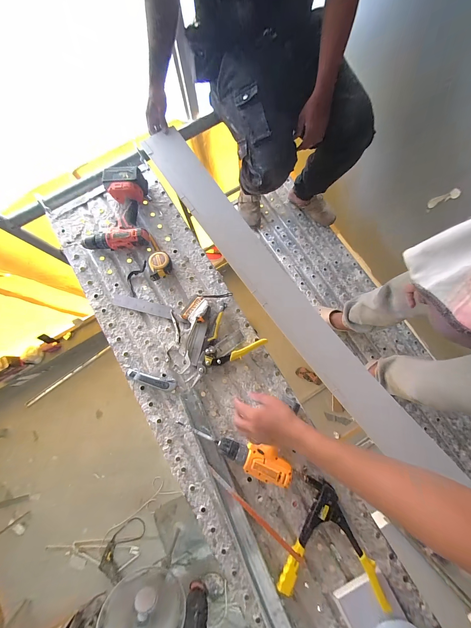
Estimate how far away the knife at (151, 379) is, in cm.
62.9
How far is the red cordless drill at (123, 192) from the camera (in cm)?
69.7
